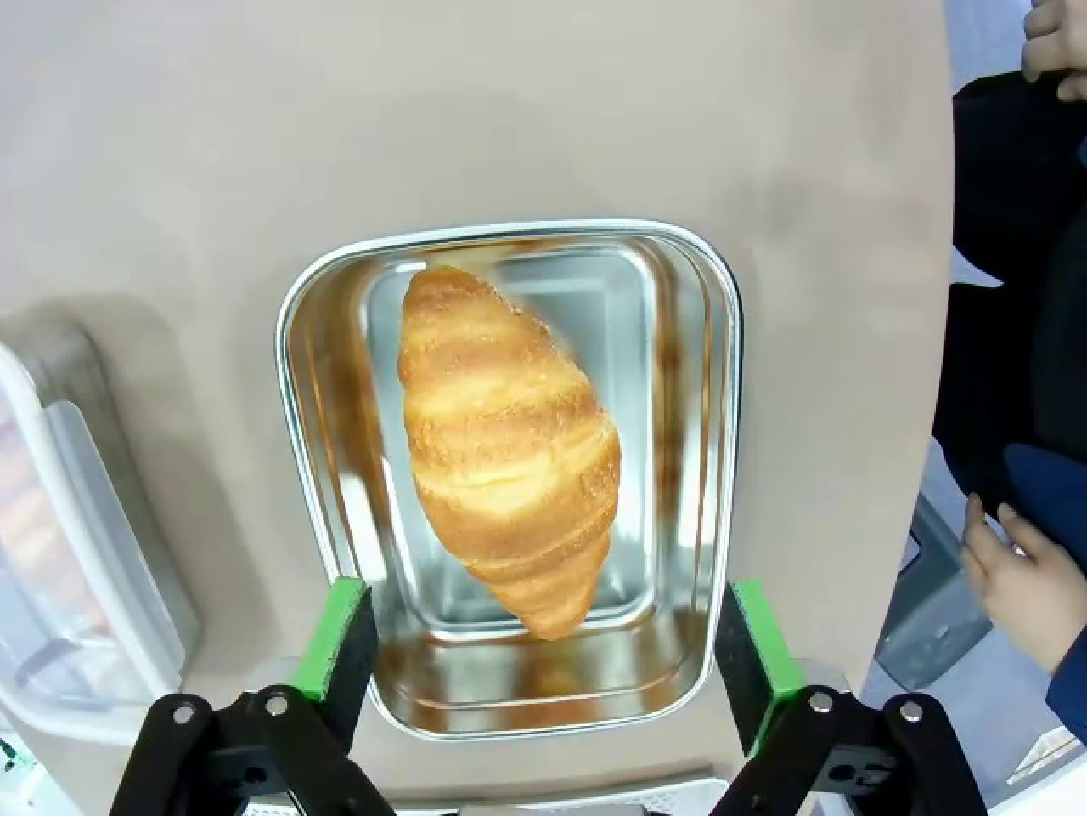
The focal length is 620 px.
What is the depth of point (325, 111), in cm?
18.0
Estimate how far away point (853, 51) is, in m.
0.181
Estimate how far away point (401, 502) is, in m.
0.234
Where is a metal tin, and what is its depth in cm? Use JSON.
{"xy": [680, 493], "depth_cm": 22.0}
